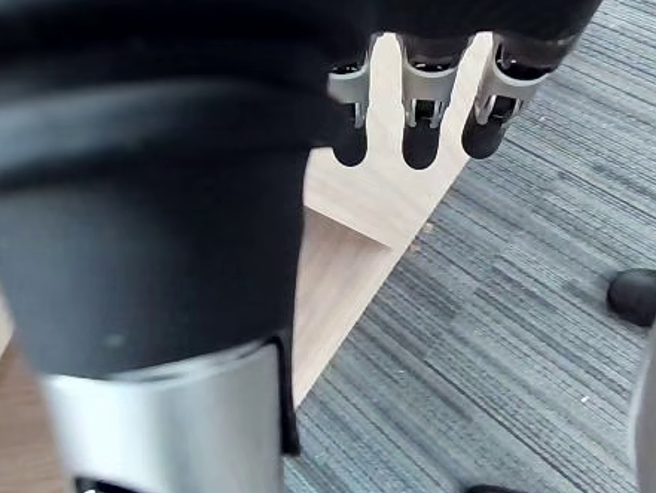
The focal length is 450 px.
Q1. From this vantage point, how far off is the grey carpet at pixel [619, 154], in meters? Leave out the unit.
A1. 0.569

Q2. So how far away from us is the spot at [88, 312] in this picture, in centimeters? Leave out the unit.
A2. 5.7

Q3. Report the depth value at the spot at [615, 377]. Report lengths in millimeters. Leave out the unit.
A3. 525

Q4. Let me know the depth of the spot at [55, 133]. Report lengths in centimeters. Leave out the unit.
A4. 5.0

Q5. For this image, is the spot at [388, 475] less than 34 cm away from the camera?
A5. No.

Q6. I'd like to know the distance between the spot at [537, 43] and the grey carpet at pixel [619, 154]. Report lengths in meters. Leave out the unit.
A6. 0.568

